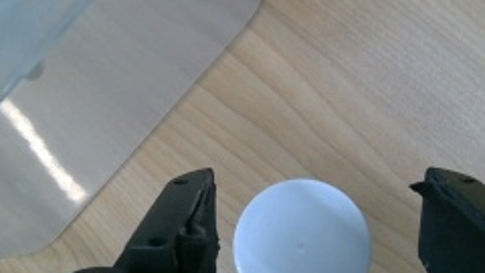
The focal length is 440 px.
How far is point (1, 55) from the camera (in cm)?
9.1
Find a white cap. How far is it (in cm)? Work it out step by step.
Position in the image: (304, 247)
Opposite edges: (233, 248), (370, 248)
Span in pixels = 370 - 233 = 137 px
Real span ≈ 3.9 cm
Distance from the camera = focal length · real span / span in pixels = 440 · 3.9 / 137 = 12.5 cm
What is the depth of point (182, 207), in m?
0.085
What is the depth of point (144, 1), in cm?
12.6
